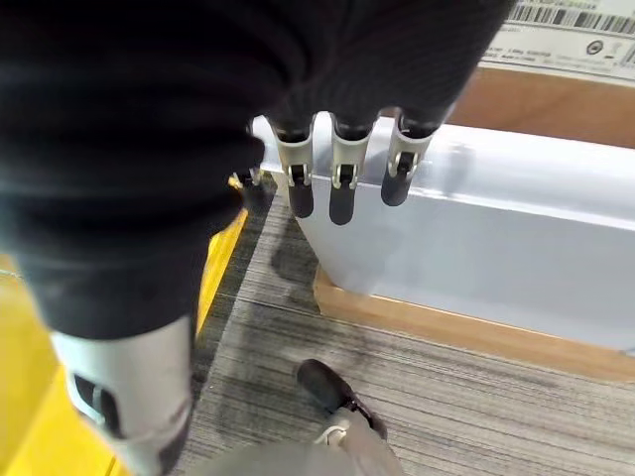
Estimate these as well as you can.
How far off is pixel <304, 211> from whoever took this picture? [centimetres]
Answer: Roughly 19 cm from the viewpoint.
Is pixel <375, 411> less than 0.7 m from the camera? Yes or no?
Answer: yes
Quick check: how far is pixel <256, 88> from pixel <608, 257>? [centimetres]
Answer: I get 28 cm.
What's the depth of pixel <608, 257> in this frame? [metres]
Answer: 0.22 m from the camera.
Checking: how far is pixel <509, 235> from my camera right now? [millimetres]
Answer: That's 225 mm.
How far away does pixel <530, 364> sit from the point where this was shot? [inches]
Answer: It's 22 in away.
